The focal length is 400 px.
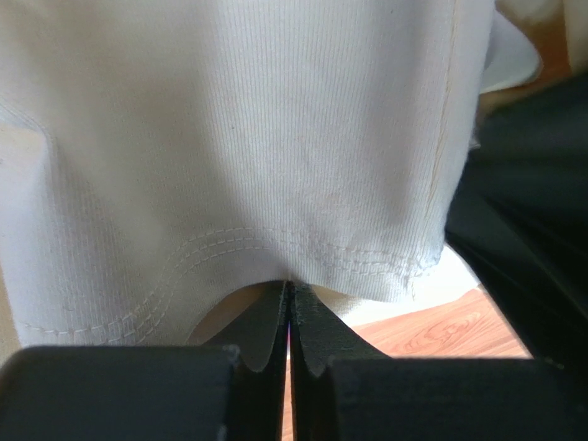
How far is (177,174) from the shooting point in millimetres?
112

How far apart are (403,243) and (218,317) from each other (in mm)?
60

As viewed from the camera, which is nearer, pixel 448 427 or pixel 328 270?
pixel 448 427

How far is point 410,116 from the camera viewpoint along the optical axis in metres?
0.111

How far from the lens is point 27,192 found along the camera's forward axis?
0.093 metres

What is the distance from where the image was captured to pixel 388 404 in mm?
31

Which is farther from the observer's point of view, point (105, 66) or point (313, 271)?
point (313, 271)

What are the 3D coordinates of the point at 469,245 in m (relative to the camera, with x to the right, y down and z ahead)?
(0.049, 0.007, 0.113)

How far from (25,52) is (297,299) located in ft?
0.289

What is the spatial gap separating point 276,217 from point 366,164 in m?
0.030

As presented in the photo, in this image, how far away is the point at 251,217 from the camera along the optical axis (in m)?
0.120

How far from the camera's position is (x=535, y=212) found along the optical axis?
95mm

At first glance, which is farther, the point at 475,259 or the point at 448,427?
the point at 475,259

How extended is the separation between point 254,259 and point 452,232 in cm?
5.9

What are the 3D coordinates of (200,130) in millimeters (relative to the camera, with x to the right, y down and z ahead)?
(-25, -24, 108)

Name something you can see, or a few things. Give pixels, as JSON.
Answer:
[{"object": "cream cloth", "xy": [215, 138]}]

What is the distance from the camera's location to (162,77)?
102 millimetres

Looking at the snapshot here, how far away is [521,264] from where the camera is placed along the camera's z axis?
0.097 m
